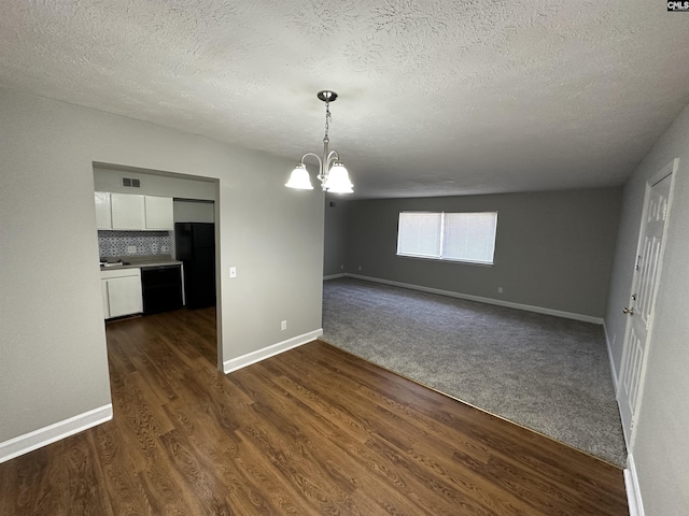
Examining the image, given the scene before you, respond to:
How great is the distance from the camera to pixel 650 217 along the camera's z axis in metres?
2.34

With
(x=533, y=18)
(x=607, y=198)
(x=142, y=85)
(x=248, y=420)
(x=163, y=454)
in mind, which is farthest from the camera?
(x=607, y=198)

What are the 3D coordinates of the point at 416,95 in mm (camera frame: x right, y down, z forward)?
(419, -954, 1641)

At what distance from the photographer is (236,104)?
1.86m

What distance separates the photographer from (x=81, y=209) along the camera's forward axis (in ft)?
6.70

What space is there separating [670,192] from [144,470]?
383 centimetres

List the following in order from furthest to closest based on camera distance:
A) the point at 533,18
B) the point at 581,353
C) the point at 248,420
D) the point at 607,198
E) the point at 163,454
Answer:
the point at 607,198 > the point at 581,353 > the point at 248,420 > the point at 163,454 > the point at 533,18

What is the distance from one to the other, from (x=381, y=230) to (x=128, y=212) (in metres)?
5.65

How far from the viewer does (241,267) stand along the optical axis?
3.05m

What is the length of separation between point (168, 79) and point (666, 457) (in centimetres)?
315

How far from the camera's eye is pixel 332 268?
836cm

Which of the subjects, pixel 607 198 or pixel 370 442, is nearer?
pixel 370 442

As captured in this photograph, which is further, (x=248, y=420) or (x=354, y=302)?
(x=354, y=302)

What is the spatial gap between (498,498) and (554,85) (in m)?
2.38

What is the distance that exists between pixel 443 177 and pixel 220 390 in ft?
13.1

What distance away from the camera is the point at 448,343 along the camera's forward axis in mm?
3939

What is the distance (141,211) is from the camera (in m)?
4.59

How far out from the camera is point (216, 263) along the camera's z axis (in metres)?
2.92

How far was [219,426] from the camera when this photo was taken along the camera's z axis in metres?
2.24

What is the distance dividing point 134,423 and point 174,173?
210 centimetres

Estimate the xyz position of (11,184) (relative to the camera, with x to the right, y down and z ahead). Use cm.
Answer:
(-212, -47, 178)

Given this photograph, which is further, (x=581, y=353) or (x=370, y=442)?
(x=581, y=353)

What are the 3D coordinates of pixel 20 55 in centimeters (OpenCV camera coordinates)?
(-154, -96, 133)
